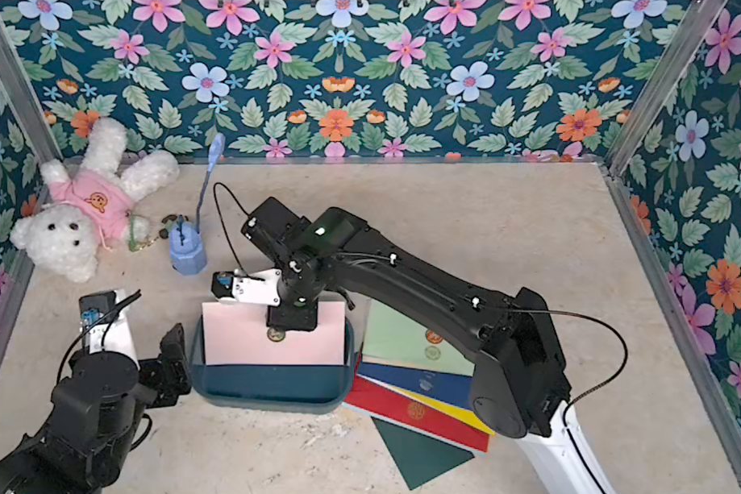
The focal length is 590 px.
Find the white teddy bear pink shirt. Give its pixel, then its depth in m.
(89, 210), 1.042 m
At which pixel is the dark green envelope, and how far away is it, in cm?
(418, 458), 85.6 cm
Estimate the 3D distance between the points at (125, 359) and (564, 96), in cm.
97.4
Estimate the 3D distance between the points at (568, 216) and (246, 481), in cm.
76.5
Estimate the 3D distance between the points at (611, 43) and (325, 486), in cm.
89.2
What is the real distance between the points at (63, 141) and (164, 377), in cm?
77.5
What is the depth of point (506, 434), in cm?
58.3
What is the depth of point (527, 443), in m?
0.59
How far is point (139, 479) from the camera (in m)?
0.84
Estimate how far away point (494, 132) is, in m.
1.22
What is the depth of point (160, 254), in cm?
107.3
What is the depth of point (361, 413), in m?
0.89
